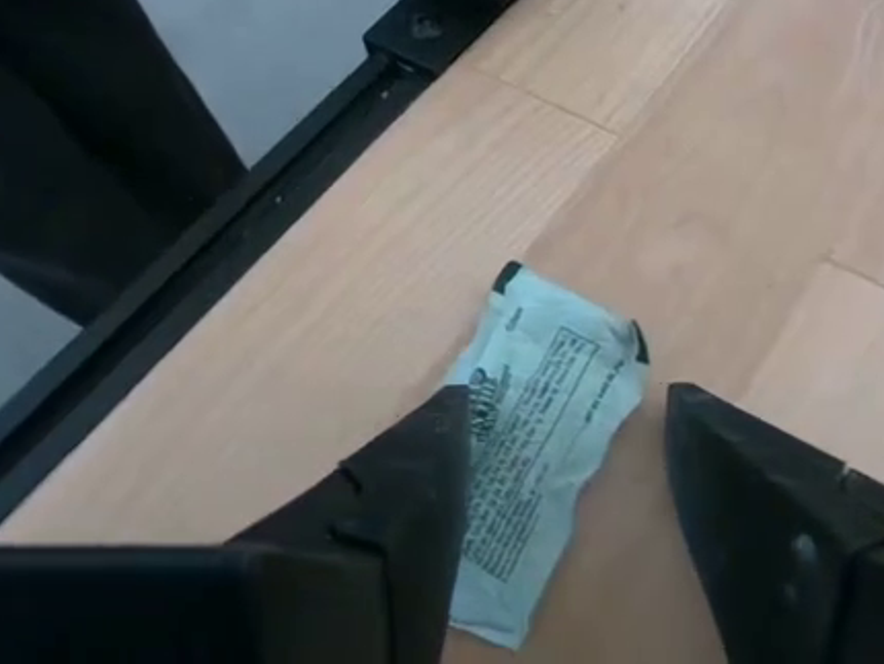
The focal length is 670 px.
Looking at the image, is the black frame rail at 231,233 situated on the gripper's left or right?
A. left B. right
A. left
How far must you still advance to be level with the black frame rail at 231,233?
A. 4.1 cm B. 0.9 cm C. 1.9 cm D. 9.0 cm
C. 1.9 cm
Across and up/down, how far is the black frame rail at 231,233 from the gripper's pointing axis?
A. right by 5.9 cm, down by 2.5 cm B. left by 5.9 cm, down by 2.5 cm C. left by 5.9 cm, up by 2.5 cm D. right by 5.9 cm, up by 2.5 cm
C. left by 5.9 cm, up by 2.5 cm
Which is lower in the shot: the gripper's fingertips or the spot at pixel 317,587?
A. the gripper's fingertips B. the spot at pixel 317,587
B. the spot at pixel 317,587
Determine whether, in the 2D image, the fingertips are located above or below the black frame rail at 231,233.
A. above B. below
B. below
